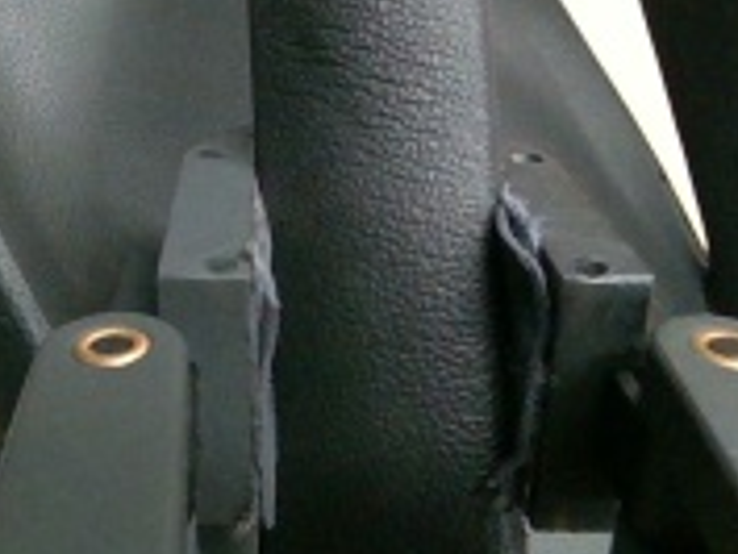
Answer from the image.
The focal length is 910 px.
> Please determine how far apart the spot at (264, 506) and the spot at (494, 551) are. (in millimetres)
22 mm
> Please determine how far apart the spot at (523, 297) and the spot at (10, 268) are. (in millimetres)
50 mm
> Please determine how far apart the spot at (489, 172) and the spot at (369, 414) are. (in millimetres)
26 mm
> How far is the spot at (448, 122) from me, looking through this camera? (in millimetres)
88 mm
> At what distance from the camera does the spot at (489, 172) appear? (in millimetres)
91 mm
